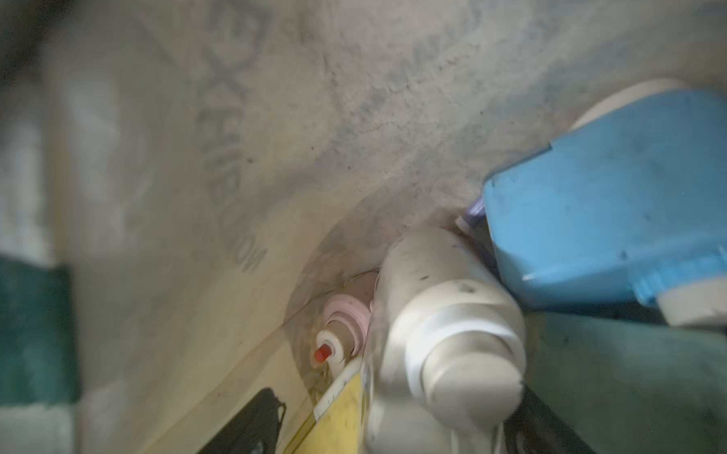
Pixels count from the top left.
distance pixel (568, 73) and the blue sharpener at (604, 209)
4.2 cm.
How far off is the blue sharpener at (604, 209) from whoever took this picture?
8.7 cm.
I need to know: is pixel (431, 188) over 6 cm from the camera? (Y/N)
Y.
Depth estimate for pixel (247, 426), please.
7.2 cm.
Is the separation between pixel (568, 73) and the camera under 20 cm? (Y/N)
Y.
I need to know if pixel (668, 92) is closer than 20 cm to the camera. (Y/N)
Y.
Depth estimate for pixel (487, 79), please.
9.0 cm.
